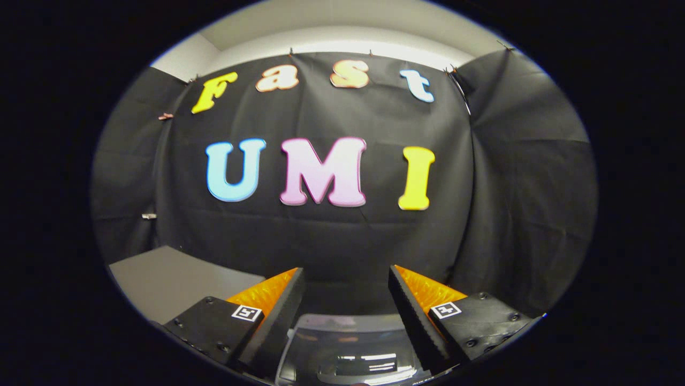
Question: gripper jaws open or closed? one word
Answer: Open

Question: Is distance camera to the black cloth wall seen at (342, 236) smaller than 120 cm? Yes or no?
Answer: Yes.

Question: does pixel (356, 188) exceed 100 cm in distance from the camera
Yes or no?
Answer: No.

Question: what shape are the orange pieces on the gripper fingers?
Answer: Roughly triangular, like wedges

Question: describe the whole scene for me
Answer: A fisheye view looks past two black and orange gripper fingers toward a black cloth backdrop. Colorful letters on the cloth spell "Fast UMI" in two rows. There's a grey surface at lower left and a clear, shiny object at the bottom between the fingers.

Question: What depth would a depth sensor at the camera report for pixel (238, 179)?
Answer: 67.1 cm.

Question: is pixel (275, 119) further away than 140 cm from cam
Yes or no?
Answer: No.

